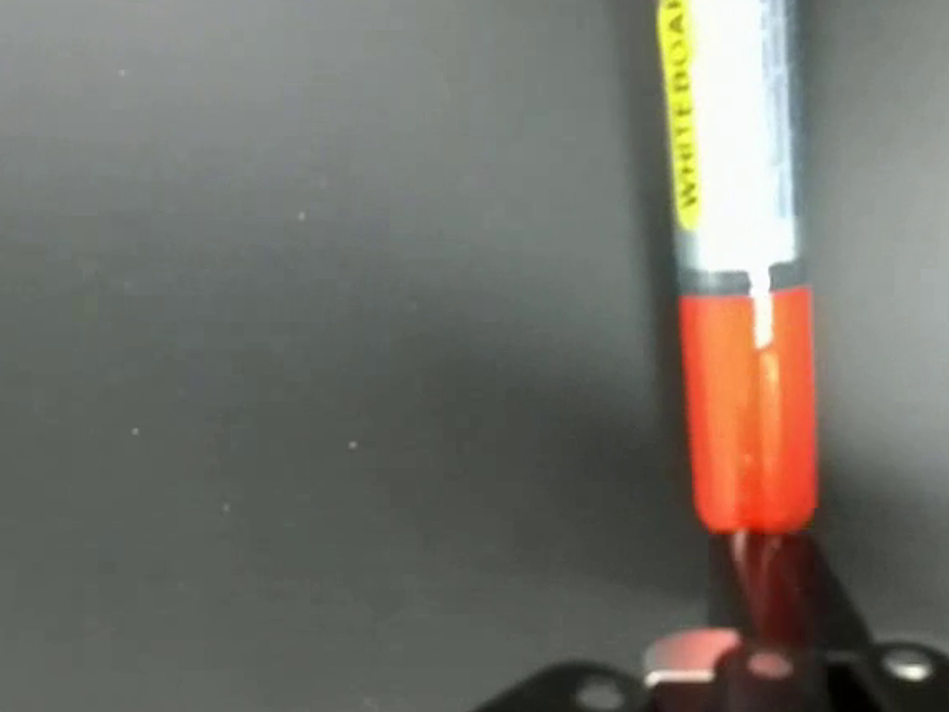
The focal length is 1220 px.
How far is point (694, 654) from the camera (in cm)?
13.8
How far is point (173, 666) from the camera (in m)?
0.202
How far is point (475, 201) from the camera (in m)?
0.178
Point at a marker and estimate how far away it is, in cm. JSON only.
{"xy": [759, 291], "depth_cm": 15.6}
